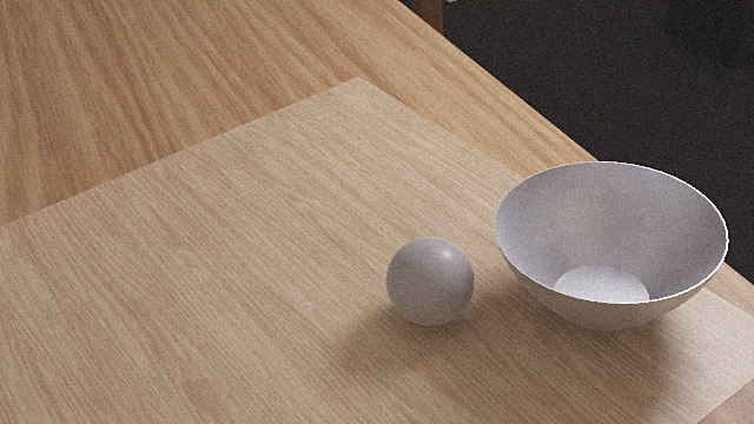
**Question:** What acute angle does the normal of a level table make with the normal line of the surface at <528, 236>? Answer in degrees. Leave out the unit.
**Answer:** 56

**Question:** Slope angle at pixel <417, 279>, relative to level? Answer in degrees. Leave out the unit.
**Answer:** 48

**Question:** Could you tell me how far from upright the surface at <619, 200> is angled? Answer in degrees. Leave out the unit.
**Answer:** 31

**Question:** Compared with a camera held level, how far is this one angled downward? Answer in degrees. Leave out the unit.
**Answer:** 37

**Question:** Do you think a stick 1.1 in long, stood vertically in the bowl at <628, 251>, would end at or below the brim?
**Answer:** yes

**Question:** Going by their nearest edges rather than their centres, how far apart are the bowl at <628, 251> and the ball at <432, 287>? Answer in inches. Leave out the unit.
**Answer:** 0.9

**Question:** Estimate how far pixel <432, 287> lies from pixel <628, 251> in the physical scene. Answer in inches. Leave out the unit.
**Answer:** 5.9

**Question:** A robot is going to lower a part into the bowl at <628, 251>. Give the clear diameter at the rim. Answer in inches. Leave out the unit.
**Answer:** 5.4

